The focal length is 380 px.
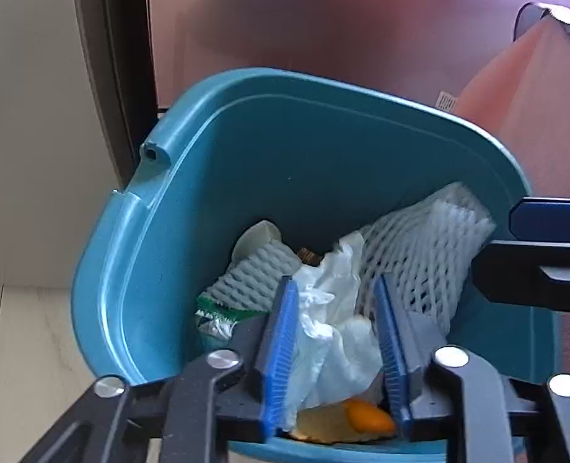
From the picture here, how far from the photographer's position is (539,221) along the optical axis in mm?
122

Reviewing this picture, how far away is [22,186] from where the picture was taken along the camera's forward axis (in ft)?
1.526

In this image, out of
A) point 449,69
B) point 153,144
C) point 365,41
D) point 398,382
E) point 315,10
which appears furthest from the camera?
point 449,69

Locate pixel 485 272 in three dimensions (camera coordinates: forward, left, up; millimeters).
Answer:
(103, -59, -14)

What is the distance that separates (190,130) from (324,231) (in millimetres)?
155

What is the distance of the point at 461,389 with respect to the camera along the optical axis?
0.065 m

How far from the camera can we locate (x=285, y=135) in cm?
23.4

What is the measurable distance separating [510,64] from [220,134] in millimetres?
301

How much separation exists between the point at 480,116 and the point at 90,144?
464mm

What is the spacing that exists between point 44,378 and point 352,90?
2.884 feet

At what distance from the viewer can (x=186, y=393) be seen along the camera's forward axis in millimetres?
73

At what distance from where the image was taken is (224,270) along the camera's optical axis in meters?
0.311

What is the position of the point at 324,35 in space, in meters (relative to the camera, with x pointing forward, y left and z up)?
(0.433, -0.045, 0.245)

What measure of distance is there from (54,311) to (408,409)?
0.926 m

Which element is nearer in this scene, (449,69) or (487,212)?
(487,212)

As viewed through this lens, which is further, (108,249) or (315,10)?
(315,10)

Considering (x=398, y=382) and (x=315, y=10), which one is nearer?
(x=398, y=382)

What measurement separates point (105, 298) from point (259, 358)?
0.074 meters

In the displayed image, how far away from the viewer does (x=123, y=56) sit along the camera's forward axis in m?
0.440

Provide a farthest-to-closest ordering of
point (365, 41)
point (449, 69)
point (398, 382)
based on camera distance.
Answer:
point (449, 69) > point (365, 41) > point (398, 382)

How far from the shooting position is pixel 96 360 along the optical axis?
114 mm

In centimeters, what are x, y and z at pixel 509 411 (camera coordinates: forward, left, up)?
(6.1, -4.3, -3.8)

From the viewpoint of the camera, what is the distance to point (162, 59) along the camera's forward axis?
1.455 ft
